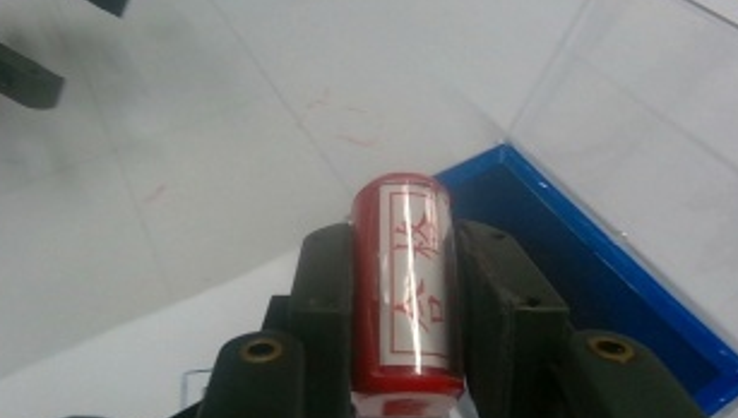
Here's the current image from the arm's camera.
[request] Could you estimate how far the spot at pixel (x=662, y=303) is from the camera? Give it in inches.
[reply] Maybe 7.5 inches.
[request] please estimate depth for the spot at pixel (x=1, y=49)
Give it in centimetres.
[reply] Approximately 21.6 centimetres.
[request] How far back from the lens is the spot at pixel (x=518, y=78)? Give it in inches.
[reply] I'd estimate 11.8 inches.
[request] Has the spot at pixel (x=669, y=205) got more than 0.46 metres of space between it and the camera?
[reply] no
